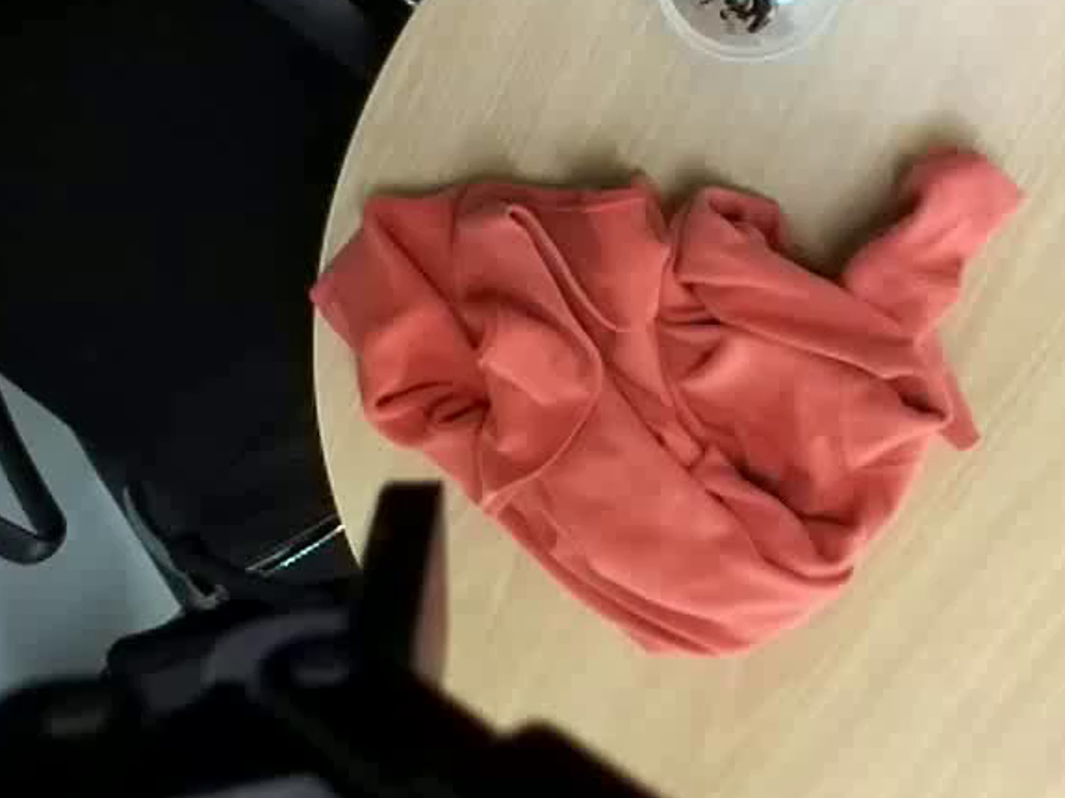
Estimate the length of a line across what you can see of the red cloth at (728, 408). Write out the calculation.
Actual size ≈ 34.6 cm
Opposite edges: (381, 433), (960, 393)
Apparent size = √((960 - 381)² + (433 - 393)²) = 580 px
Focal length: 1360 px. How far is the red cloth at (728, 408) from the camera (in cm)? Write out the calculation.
Distance = focal length × actual size / apparent size = 1360 × 34.6 / 580 = 81.1 cm
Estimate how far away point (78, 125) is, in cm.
111.0
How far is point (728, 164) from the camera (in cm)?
80.4
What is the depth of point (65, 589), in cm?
154.2
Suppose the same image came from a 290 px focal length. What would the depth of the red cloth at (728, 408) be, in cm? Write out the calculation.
Distance = focal length × actual size / apparent size = 290 × 34.6 / 580 = 17.3 cm
